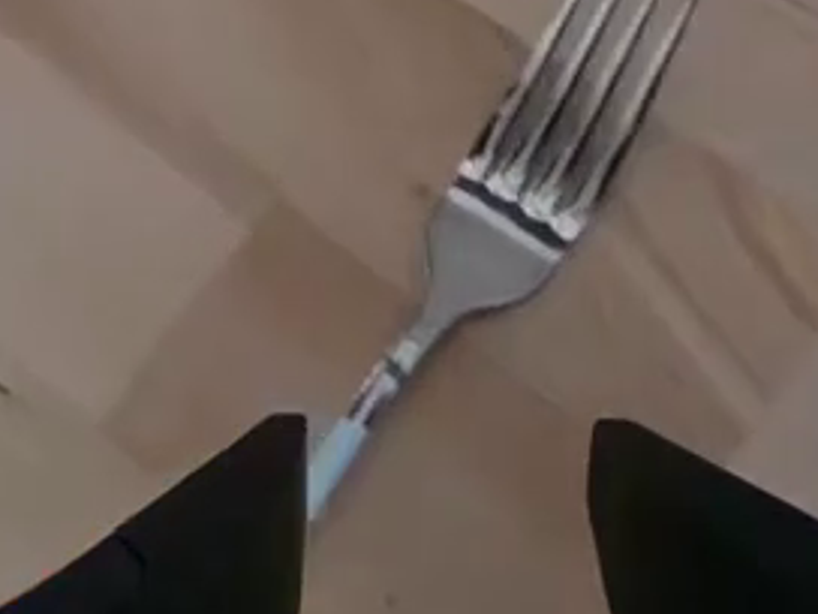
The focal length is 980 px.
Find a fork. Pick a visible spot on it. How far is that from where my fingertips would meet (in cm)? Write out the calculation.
Where the fingertips would meet: at (469, 472), depth ~ 11.0 cm
Fork: at (515, 212), depth ~ 14.9 cm
Ahead = object depth - fingertip depth = 14.9 - 11.0 = 3.9 cm
Right of the fingertips ~ 1.1 cm
Down from the fingertips ~ -3.3 cm
Straight-line distance = sqrt(ahead**2 + right**2 + down**2) = sqrt(3.9**2 + 1.1**2 + (-3.3)**2) = 5.2 cm
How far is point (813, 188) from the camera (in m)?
0.146
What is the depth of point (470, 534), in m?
0.140
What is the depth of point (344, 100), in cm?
16.0
